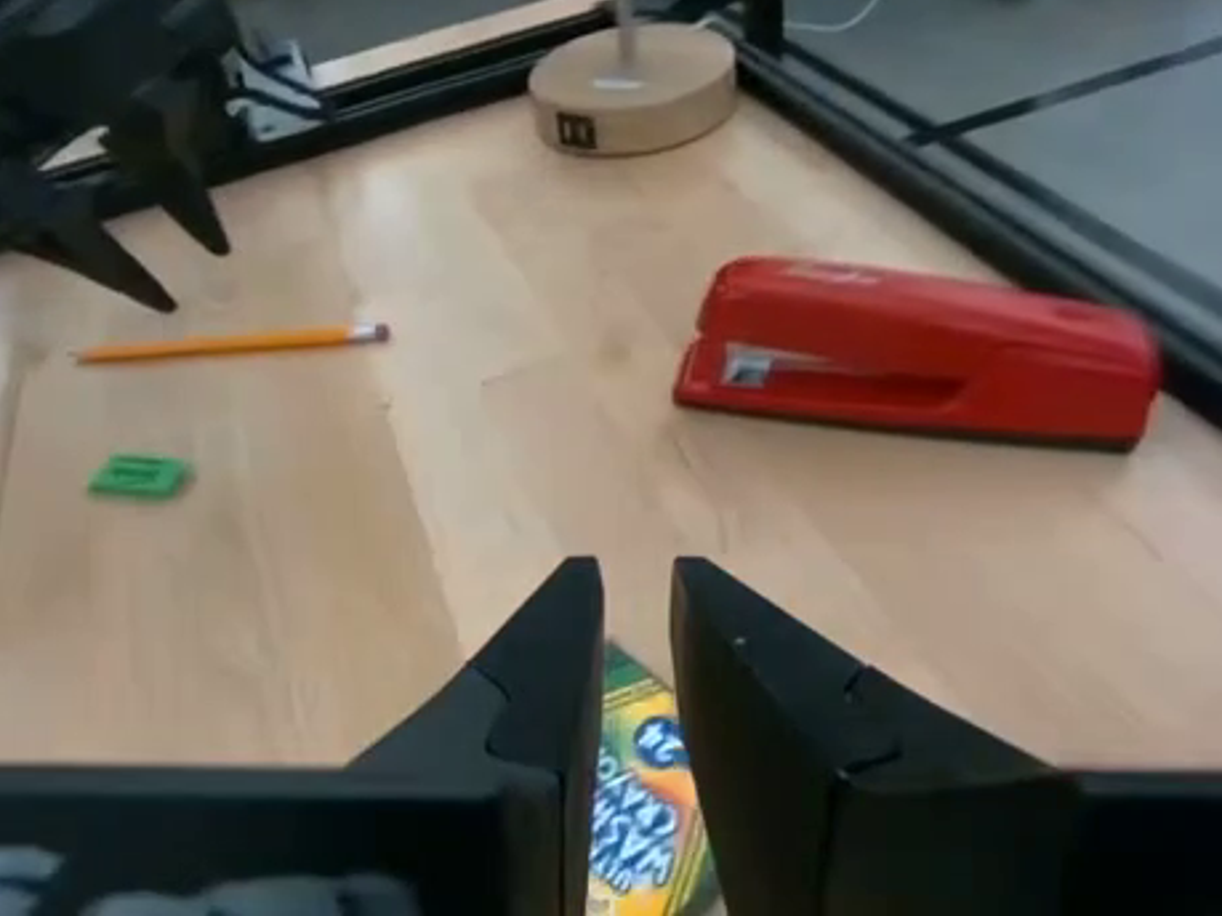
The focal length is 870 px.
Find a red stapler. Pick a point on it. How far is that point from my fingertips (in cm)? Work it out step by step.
Where the fingertips would meet: pixel (636, 586), depth ≈ 10.9 cm
Red stapler: pixel (855, 344), depth ≈ 33.4 cm
Ahead = object depth - fingertip depth = 33.4 - 10.9 = 22.5 cm
Right of the fingertips ≈ 10.7 cm
Down from the fingertips ≈ -5.5 cm
Straight-line distance = sqrt(ahead^2 + right^2 + down^2) = sqrt(22.5^2 + 10.7^2 + (-5.5)^2) = 25.5 cm
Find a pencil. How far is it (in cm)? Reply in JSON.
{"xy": [366, 331], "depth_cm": 45.9}
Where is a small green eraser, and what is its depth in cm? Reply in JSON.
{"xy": [139, 475], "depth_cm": 40.7}
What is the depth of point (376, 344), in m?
0.456
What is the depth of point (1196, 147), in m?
1.901
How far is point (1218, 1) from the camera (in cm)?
237.4
